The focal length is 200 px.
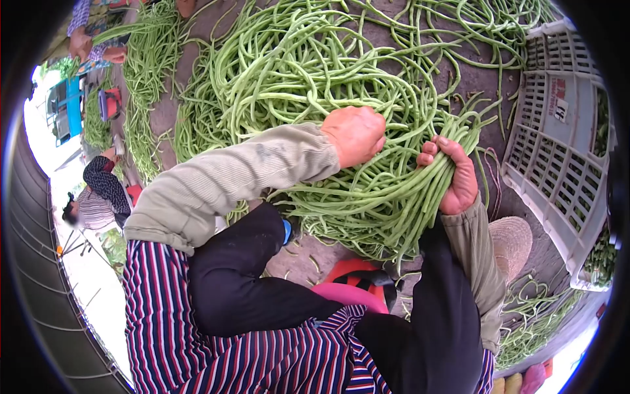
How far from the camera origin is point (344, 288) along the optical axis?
0.456 m

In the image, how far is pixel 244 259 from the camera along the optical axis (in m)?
0.254

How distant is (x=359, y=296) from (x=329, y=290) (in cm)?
7.7

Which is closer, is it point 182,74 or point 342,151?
point 342,151

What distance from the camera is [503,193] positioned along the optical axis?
1.094 feet

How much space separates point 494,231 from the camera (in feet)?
1.232

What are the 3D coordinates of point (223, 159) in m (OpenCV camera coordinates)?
(-0.095, -0.039, 0.189)

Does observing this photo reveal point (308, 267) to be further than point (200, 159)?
Yes

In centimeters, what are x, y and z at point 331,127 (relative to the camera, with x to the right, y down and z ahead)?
(1.9, -9.0, 24.5)

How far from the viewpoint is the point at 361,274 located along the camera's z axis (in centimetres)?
52.0

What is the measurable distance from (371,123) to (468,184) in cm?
15.3

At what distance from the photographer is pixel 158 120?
635 millimetres

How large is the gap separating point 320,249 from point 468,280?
1.559 feet

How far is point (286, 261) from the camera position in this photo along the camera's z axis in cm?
74.0

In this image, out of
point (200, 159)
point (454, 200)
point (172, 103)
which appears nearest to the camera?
point (200, 159)

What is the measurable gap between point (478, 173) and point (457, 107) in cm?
15.7

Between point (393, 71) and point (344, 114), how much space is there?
7.83 inches

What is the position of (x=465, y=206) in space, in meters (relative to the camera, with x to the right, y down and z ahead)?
(0.200, 0.011, 0.217)

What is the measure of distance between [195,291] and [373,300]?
1.384 ft

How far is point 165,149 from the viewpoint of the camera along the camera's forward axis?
705 millimetres

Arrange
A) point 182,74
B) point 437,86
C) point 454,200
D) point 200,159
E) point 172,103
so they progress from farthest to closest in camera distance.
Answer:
point 172,103
point 182,74
point 437,86
point 454,200
point 200,159

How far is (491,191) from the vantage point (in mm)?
353
